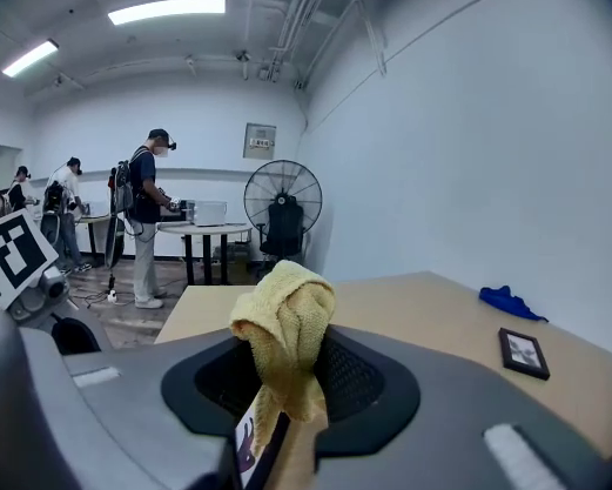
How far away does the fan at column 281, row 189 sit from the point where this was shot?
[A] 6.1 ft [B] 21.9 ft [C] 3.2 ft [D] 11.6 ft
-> A
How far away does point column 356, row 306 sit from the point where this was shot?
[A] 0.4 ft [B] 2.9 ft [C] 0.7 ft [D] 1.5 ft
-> D
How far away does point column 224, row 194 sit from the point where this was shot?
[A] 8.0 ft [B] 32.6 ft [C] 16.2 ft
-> A
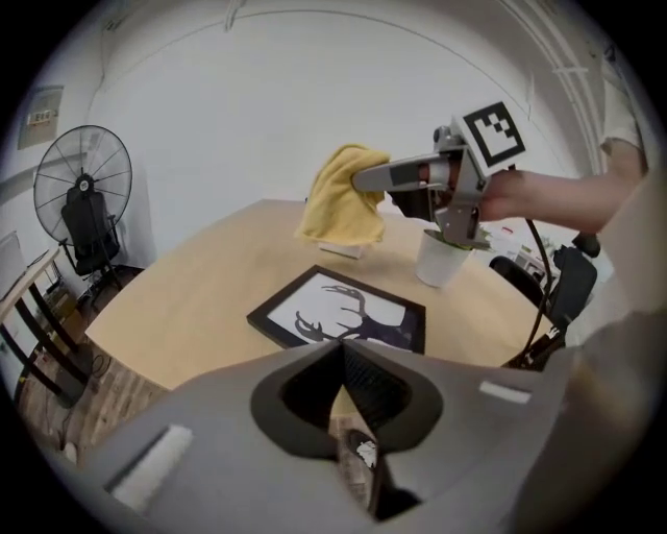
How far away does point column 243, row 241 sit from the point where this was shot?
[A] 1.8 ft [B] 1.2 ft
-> B
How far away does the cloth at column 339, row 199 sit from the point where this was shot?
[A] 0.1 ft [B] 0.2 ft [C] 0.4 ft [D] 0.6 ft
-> D
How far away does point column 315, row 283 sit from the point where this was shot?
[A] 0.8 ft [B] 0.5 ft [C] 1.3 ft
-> A
